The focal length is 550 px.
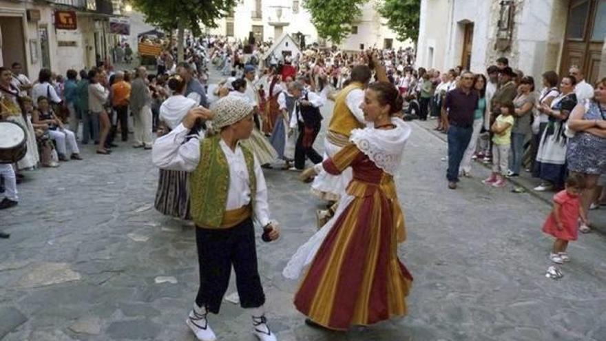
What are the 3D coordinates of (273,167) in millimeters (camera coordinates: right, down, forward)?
(-489, -46, 9227)

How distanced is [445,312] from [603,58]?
19.1 feet

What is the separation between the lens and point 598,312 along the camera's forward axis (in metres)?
4.41

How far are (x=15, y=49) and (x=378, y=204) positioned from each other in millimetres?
13644

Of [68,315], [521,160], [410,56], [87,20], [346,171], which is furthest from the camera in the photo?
[410,56]

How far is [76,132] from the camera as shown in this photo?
37.4 feet

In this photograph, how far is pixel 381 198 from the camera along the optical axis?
12.0ft

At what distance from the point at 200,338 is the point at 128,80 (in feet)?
29.6

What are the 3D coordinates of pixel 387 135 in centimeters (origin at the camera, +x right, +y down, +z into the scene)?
(55, -23, 358)

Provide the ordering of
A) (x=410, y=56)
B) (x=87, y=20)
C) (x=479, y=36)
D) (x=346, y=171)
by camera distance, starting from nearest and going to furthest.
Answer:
(x=346, y=171) → (x=479, y=36) → (x=87, y=20) → (x=410, y=56)

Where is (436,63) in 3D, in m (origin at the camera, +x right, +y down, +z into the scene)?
(4.50, -3.61, 18.58)

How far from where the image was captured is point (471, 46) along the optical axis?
624 inches

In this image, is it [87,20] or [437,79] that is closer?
[437,79]

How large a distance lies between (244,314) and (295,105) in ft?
16.9

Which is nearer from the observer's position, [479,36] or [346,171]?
[346,171]

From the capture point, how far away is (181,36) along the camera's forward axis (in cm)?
2161

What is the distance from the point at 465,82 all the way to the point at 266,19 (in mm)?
54504

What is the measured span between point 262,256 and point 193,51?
86.6ft

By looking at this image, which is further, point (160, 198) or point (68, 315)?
point (160, 198)

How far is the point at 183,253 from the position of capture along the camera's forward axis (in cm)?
534

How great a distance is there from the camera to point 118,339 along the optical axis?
149 inches

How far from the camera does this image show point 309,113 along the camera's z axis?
849 centimetres

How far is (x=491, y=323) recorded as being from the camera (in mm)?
4168
